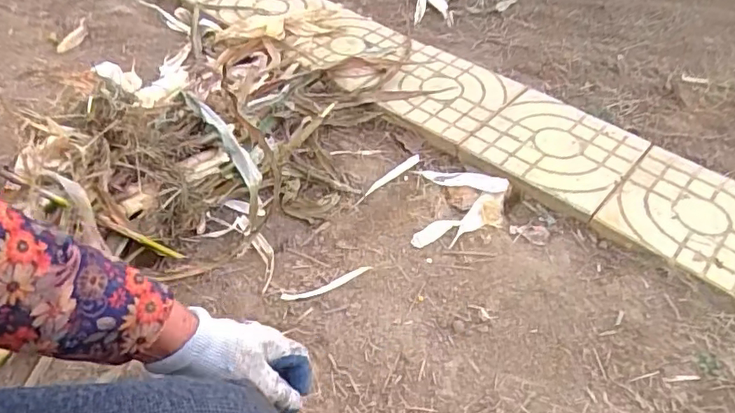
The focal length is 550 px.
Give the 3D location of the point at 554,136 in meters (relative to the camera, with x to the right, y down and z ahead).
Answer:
(0.394, -0.147, 1.154)

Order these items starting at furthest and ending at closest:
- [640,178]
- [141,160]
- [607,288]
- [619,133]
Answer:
[619,133] → [640,178] → [607,288] → [141,160]

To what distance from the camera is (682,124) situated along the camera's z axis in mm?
1235

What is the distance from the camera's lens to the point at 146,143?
829 mm

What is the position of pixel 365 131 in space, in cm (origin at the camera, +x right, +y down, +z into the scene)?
(-0.4, -16.3, 119.6)

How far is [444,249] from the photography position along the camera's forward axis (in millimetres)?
978

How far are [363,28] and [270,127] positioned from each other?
1.554 ft

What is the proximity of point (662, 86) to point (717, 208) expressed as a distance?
0.46 m

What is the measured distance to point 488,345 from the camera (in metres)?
0.84

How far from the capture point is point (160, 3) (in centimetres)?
155.2

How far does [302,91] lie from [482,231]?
55.0cm

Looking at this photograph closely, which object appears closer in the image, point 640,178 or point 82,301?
point 82,301

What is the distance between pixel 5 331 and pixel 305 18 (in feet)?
4.17

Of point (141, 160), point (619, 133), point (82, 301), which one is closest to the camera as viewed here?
point (82, 301)

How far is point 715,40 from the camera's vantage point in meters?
1.47

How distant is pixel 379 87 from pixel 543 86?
0.40m

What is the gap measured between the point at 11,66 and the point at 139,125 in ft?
2.42

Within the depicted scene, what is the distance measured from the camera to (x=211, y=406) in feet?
0.92

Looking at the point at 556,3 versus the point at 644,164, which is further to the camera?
the point at 556,3

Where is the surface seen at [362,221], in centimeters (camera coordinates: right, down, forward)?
(-0.8, 2.8, 101.3)

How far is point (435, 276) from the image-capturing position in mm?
931

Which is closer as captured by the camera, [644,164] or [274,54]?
[644,164]

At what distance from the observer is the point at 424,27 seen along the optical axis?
1545 millimetres
